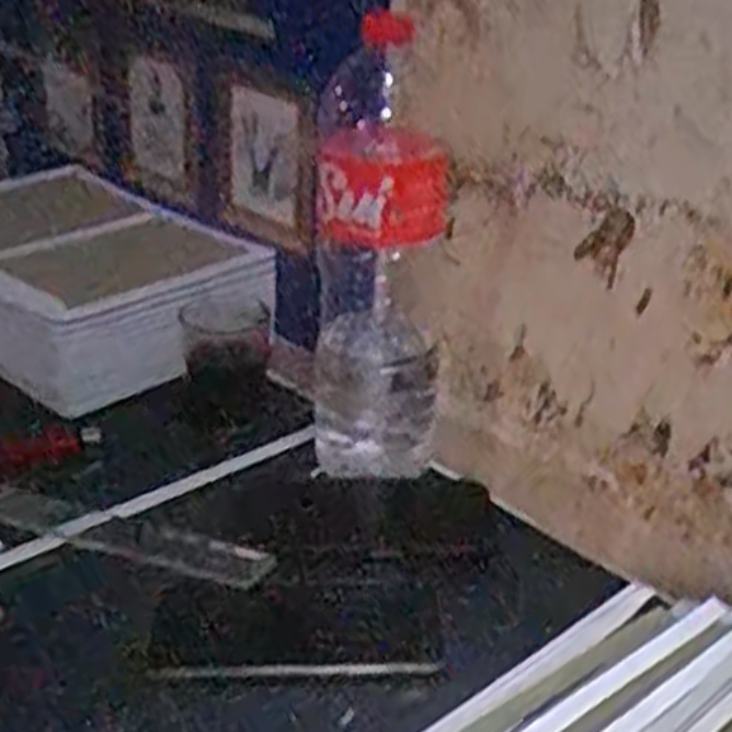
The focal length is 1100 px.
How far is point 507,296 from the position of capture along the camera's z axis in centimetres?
79.4

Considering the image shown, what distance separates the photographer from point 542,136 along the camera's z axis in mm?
723

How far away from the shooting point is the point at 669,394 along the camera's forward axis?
721 millimetres

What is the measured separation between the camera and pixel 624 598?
2.217 feet

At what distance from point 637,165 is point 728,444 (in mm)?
188

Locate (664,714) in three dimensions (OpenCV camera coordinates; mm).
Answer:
(149, 174, 537)

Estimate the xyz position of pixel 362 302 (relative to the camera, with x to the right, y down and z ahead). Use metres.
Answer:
(-0.002, -0.043, 0.759)

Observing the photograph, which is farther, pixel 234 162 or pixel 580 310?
pixel 234 162

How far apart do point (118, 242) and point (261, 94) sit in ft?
0.69

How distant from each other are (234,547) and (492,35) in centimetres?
37.5

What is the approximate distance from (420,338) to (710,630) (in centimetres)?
26.5

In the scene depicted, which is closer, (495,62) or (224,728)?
(224,728)

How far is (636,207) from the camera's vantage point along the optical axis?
27.58 inches

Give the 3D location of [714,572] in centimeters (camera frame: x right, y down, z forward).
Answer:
(23.3, 13.8, 72.2)

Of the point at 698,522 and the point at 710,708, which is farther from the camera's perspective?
the point at 698,522

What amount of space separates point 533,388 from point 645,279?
0.428ft

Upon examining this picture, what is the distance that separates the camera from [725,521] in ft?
2.34

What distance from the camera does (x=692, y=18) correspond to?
64.5 centimetres

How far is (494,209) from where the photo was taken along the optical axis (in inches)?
30.44

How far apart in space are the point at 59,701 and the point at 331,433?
0.27 m

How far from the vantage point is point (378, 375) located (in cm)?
74.7

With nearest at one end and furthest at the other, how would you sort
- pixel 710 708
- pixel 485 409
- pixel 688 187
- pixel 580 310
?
pixel 710 708, pixel 688 187, pixel 580 310, pixel 485 409

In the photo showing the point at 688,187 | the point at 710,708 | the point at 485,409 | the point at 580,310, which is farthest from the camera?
the point at 485,409
